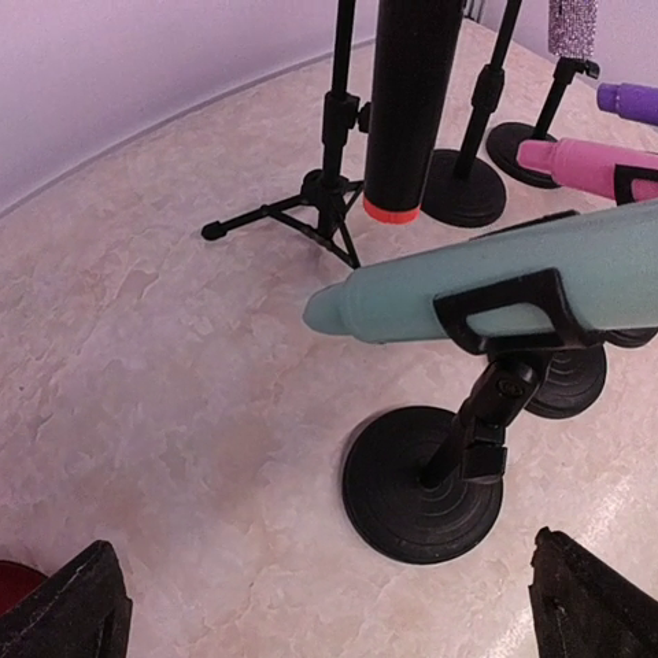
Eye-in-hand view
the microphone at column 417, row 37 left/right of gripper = right
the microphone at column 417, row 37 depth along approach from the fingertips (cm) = 14.4
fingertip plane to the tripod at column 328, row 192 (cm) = 31.1
